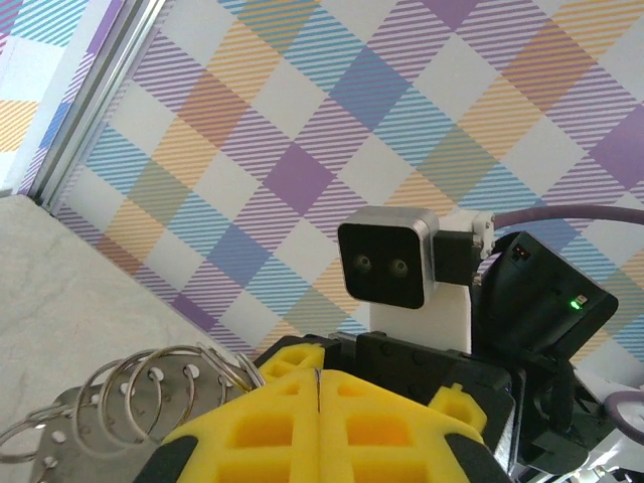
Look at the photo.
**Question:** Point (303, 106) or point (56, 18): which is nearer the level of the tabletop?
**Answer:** point (56, 18)

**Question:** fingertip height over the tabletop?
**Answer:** 386 mm

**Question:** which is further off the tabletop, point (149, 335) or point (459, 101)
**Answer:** point (459, 101)

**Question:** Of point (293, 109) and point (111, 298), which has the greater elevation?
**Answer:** point (293, 109)

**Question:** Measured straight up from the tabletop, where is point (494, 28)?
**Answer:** 636 mm

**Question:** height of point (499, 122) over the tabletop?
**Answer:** 553 mm

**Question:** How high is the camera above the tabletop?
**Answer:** 439 mm

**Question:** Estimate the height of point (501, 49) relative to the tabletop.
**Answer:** 624 mm

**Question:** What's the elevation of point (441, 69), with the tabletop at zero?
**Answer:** 554 mm

